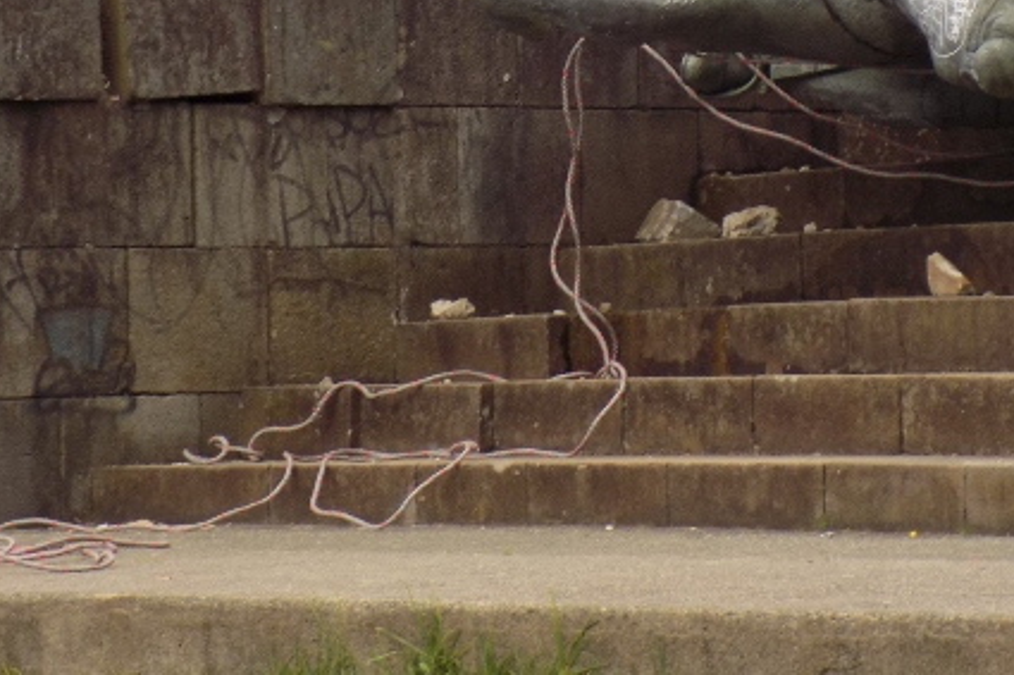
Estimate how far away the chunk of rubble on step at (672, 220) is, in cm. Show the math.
Edges: (636, 233), (721, 232)
Actual size ≈ 25.9 cm
Apparent size = √((721 − 636)² + (233 − 232)²) = 85 px
Focal length ≈ 6420 px
Distance from the camera = focal length × actual size ÷ apparent size = 6420 × 25.9 ÷ 85 = 1956.2 cm
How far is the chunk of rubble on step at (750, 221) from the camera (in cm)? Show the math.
Edges: (720, 223), (780, 219)
Actual size ≈ 17.8 cm
Apparent size = √((780 − 720)² + (223 − 219)²) = 60 px
Distance from the camera = focal length × actual size ÷ apparent size = 6420 × 17.8 ÷ 60 = 1904.6 cm
